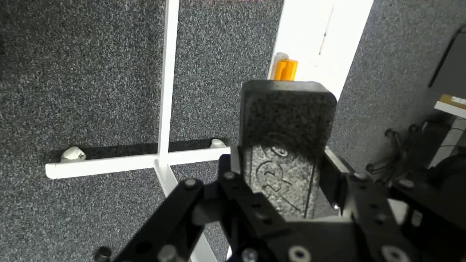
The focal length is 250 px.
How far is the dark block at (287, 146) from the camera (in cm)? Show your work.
Physical span ≈ 5.0 cm
Opposite edges: (239, 139), (323, 152)
Span in the image = √((323 - 239)² + (152 - 139)²) = 85 px
Depth = focal length × physical span / span in the image = 250 × 5.0 / 85 = 14.7 cm
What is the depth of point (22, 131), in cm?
84.3
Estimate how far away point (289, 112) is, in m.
0.139
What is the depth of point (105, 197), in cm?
108.9
